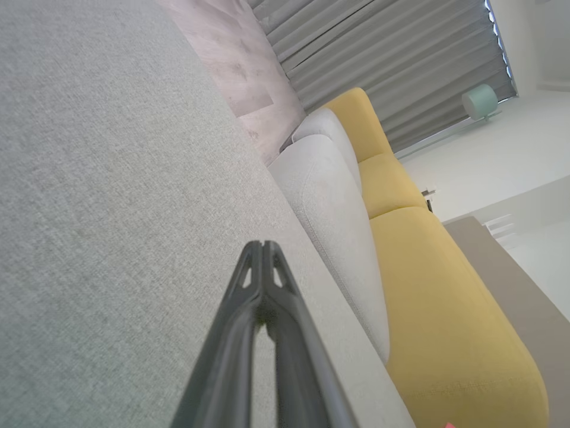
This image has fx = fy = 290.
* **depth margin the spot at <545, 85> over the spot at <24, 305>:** 9.8 feet.
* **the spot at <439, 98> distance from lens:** 11.1 feet.
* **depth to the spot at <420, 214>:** 5.1 feet.
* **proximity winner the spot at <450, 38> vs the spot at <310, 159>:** The spot at <310, 159>.
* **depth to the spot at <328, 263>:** 2.2 feet.
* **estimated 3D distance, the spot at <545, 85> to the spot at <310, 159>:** 11.5 feet.
